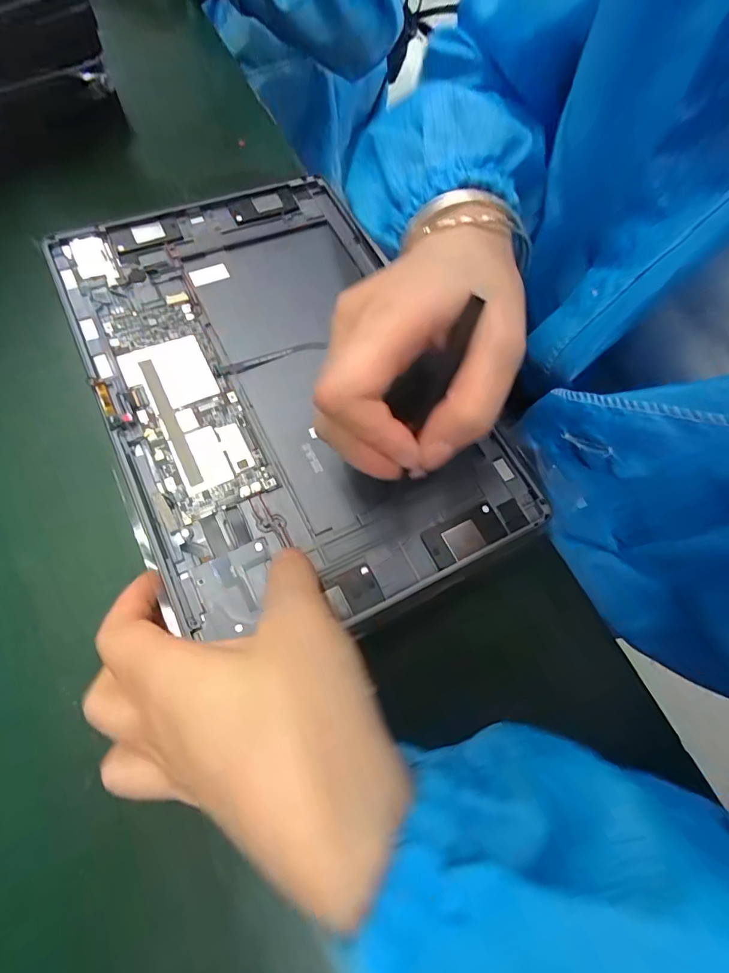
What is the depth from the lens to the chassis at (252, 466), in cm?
23.7
